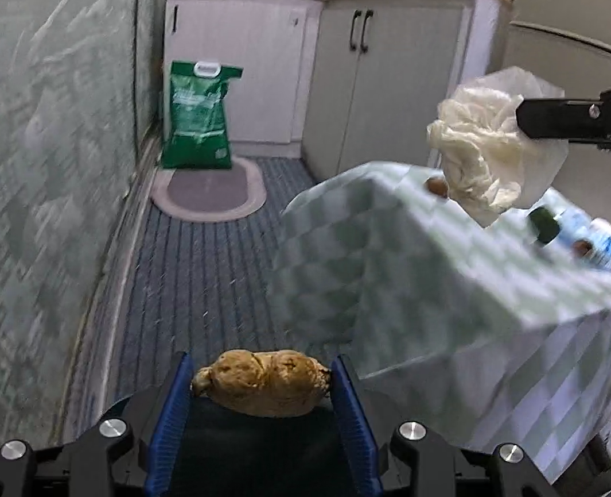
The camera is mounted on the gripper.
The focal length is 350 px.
line length point (22, 188) to point (113, 457) (centimeters) = 33.4
line length point (283, 31) to point (113, 127) (centimeters) = 85.9
line length point (14, 173) to point (28, 389) (centimeters) = 21.9
depth reading for point (536, 326) (centimeters) = 14.3
point (283, 31) z-depth (centimeters) = 116.5
farther one between point (113, 457) and point (28, 389) = point (28, 389)
